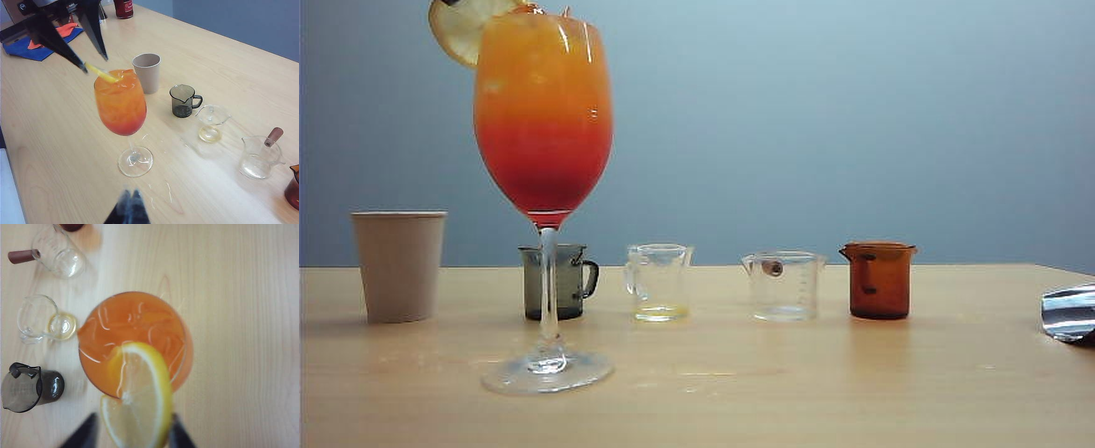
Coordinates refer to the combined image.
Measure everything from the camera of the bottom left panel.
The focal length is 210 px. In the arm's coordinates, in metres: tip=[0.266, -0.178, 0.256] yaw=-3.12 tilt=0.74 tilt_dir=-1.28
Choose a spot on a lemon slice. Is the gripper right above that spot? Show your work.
Lemon slice: at (137, 401)
Going straight down, the gripper lands at: (144, 414)
Error right in the image ≈ -0.004 m
Error up in the image ≈ 0.006 m
Image right, in the arm's axes = (cos(yaw), sin(yaw)) = (cos(-3.12), sin(-3.12)) = (-1.000, -0.022)
Image up, in the arm's axes = (-sin(yaw), cos(yaw)) = (0.022, -1.000)
Move = error right * image right + error up * image up = -0.004 * (-1.000, -0.022) + 0.006 * (0.022, -1.000) = (0.004, -0.006) m
Target = tip + move = (0.266, -0.178) + (0.004, -0.006) = (0.270, -0.184) m
Distance to move = sqrt(0.004^2 + (-0.006)^2) = 0.007 m
Lined up (within 0.02 m)? 0.007 < 0.02, so yes
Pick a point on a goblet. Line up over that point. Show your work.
Goblet: at (135, 331)
Going straight down, the gripper lands at: (144, 414)
Error right in the image ≈ -0.005 m
Error up in the image ≈ 0.045 m
Image right, in the arm's axes = (cos(yaw), sin(yaw)) = (cos(-3.12), sin(-3.12)) = (-1.000, -0.022)
Image up, in the arm's axes = (-sin(yaw), cos(yaw)) = (0.022, -1.000)
Move = error right * image right + error up * image up = -0.005 * (-1.000, -0.022) + 0.045 * (0.022, -1.000) = (0.006, -0.045) m
Target = tip + move = (0.266, -0.178) + (0.006, -0.045) = (0.272, -0.223) m
Distance to move = sqrt(0.006^2 + (-0.045)^2) = 0.045 m
Lined up already (within 0.02 m)? 0.045 >= 0.02, so no
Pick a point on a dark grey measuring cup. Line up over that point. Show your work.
Dark grey measuring cup: at (28, 387)
Going straight down, the gripper lands at: (144, 414)
Error right in the image ≈ -0.214 m
Error up in the image ≈ 0.005 m
Image right, in the arm's axes = (cos(yaw), sin(yaw)) = (cos(-3.12), sin(-3.12)) = (-1.000, -0.022)
Image up, in the arm's axes = (-sin(yaw), cos(yaw)) = (0.022, -1.000)
Move = error right * image right + error up * image up = -0.214 * (-1.000, -0.022) + 0.005 * (0.022, -1.000) = (0.214, 0.000) m
Target = tip + move = (0.266, -0.178) + (0.214, 0.000) = (0.480, -0.178) m
Distance to move = sqrt(0.214^2 + 0.000^2) = 0.214 m
Lined up already (within 0.02 m)? 0.214 >= 0.02, so no
